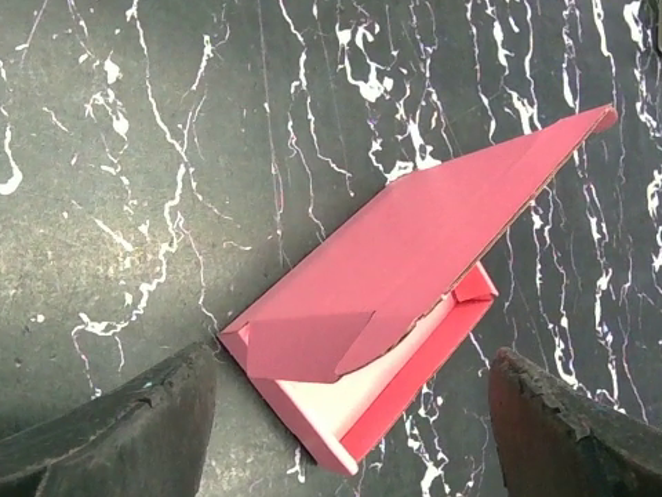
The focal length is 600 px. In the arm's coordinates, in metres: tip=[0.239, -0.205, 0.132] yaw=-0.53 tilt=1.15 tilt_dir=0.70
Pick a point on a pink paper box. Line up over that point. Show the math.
Pink paper box: pixel (338, 344)
Going straight down, the gripper lands at: (178, 364)
Error right in the picture ≈ 0.012 m
Error up in the picture ≈ 0.005 m
Picture right, in the arm's axes = (cos(yaw), sin(yaw)) = (cos(-0.53), sin(-0.53)) = (0.863, -0.506)
Picture up, in the arm's axes = (-sin(yaw), cos(yaw)) = (0.506, 0.863)
Move = error right * picture right + error up * picture up = 0.012 * (0.863, -0.506) + 0.005 * (0.506, 0.863) = (0.013, -0.002) m
Target = tip + move = (0.239, -0.205) + (0.013, -0.002) = (0.252, -0.207) m
Distance to move = sqrt(0.013^2 + (-0.002)^2) = 0.013 m
Lined up before moving (within 0.02 m)? 0.013 < 0.02, so yes
